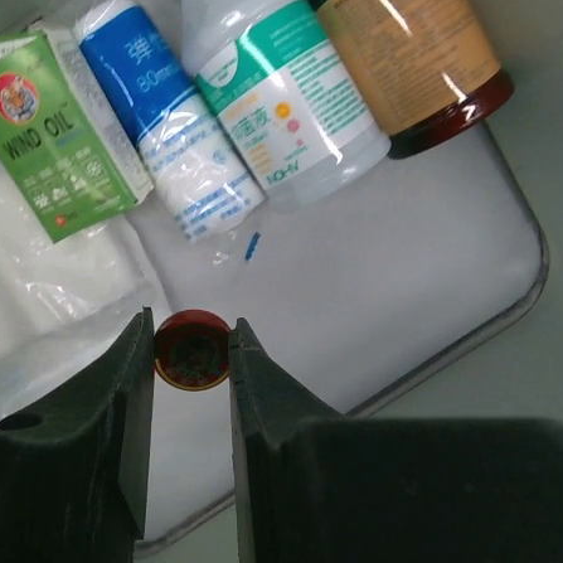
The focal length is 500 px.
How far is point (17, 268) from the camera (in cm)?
17.9
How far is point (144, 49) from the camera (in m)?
0.157
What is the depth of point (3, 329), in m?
0.182
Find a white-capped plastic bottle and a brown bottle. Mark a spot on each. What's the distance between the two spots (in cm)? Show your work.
White-capped plastic bottle: pixel (262, 59), depth ~ 14.6 cm
Brown bottle: pixel (397, 15), depth ~ 14.8 cm
Offset in the image plane ~ 4.3 cm
Depth offset = 14.8 - 14.6 = 0.2 cm
Straight-line distance = sqrt(offset in the image plane**2 + depth offset**2) = sqrt(4.3**2 + 0.2**2) = 4.3 cm
